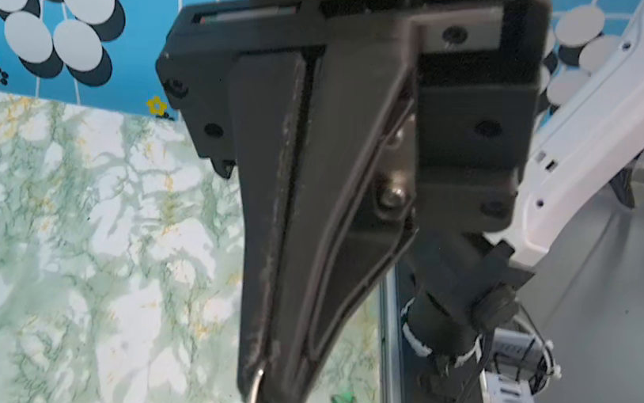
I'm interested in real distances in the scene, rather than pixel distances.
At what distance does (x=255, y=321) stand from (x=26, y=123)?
2.282 feet

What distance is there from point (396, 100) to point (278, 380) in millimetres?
65

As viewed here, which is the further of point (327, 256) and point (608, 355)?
point (608, 355)

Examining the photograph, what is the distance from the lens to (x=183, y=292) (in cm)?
54.7

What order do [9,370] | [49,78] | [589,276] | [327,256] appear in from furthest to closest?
[49,78] → [589,276] → [9,370] → [327,256]

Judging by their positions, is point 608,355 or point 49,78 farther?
point 49,78

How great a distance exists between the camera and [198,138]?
6.78 inches

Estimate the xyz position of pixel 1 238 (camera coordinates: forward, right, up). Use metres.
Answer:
(0.533, -0.362, -0.039)

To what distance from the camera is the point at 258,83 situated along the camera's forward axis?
0.449 ft

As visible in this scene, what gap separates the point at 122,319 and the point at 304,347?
0.444 meters

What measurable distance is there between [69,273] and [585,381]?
0.518 meters

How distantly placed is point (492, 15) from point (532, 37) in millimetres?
11

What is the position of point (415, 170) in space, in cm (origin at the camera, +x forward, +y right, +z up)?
(15.7, 2.3, 0.8)

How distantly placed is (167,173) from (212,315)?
0.210 meters

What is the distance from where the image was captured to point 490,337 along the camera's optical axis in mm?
527

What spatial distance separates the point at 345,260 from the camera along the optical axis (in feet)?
0.481

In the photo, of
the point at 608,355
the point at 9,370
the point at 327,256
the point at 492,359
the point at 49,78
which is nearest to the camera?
the point at 327,256

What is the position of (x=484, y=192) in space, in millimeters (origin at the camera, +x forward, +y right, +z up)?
(168, 42, 2)

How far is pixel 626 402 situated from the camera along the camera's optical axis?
58.1cm

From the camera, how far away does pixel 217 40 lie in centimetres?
14.5

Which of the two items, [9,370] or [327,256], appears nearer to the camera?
[327,256]

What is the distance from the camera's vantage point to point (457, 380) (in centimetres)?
54.0

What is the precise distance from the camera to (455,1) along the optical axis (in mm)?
148
